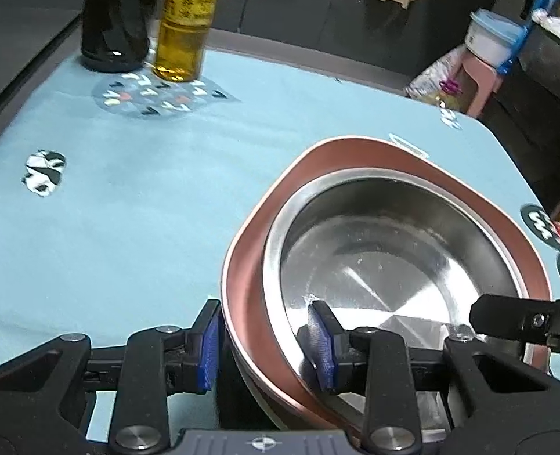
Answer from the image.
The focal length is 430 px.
Q: What depth would a depth sensor at the camera report for the point at (x=272, y=285)?
A: 6 inches
Q: I'd like to know which is nearer the camera: the point at (x=471, y=168) or the point at (x=266, y=261).
A: The point at (x=266, y=261)
Q: Between the point at (x=504, y=24) and the point at (x=364, y=59), which is further from where the shot was taken?
A: The point at (x=364, y=59)
Q: Find the distance between the point at (x=257, y=278) and the camera.
A: 6 inches
Q: How far from the camera would you say the point at (x=450, y=151) is?
A: 20 inches
